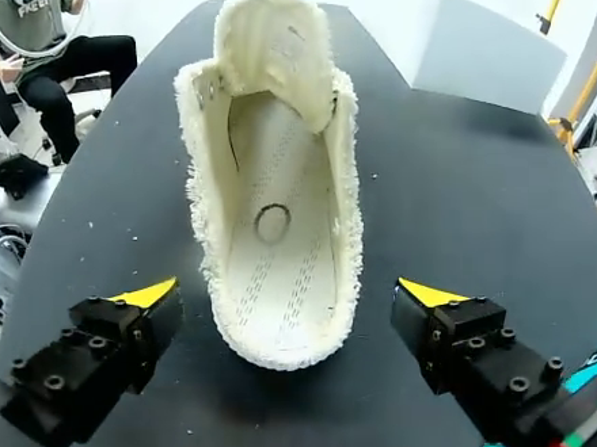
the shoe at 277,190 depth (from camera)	19.7cm
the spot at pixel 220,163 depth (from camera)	16.1cm
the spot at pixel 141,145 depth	22.2cm
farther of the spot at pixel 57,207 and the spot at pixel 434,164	The spot at pixel 434,164
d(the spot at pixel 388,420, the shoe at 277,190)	16.7cm
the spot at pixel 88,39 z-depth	80.7cm
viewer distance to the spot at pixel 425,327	8.2cm
